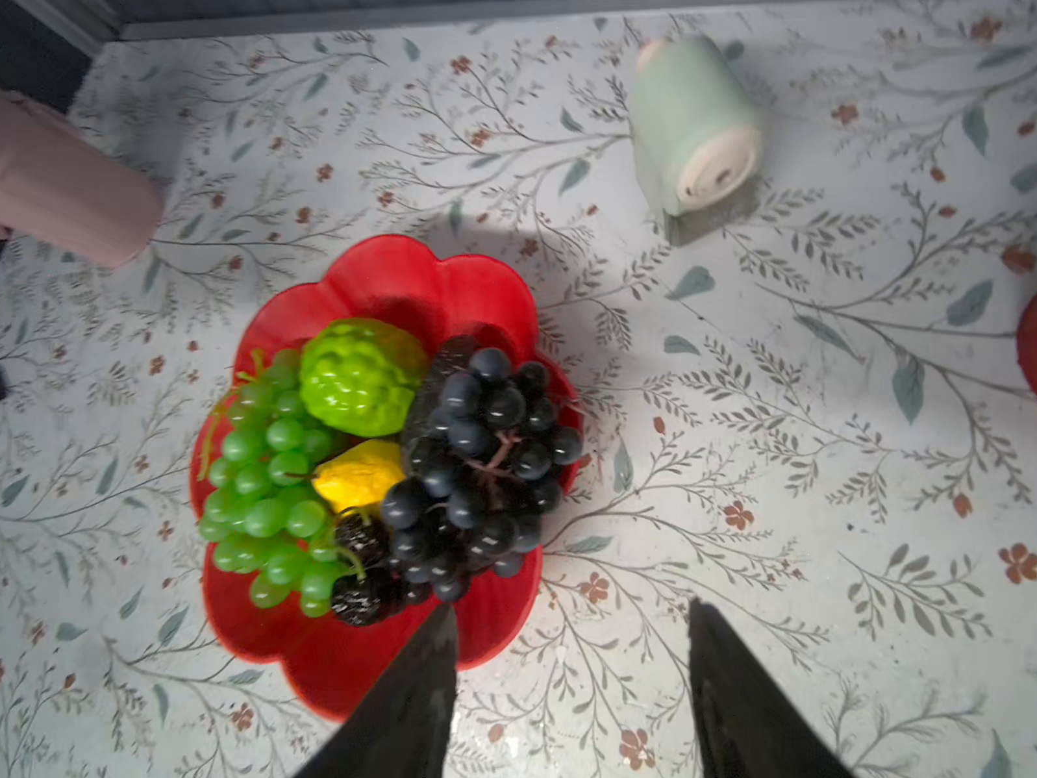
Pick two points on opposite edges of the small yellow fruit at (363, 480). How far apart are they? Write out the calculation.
Actual size ≈ 3.3 cm
Opposite edges: (348, 450), (375, 504)
Size in the image = √((375 − 348)² + (504 − 450)²) = 60 px
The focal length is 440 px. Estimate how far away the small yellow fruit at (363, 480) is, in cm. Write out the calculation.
Distance = focal length × actual size / size in the image = 440 × 3.3 / 60 = 24.2 cm
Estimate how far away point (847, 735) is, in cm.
21.0
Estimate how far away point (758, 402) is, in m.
0.254
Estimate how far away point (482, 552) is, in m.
0.192
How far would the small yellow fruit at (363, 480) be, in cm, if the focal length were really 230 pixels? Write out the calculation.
Distance = focal length × actual size / size in the image = 230 × 3.3 / 60 = 12.7 cm
